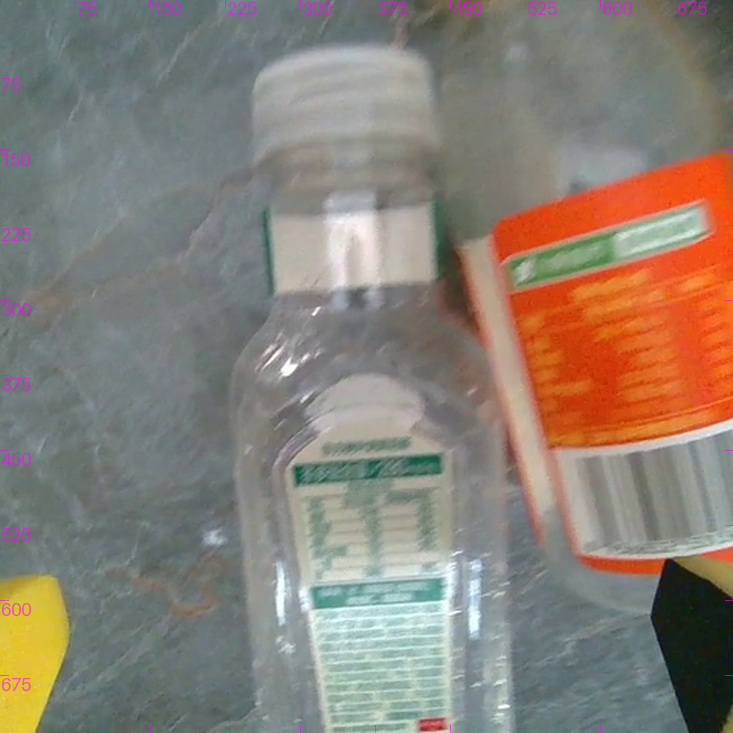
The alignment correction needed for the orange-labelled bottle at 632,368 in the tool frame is 51 mm right and 23 mm up.
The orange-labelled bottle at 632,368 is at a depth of 112 mm.
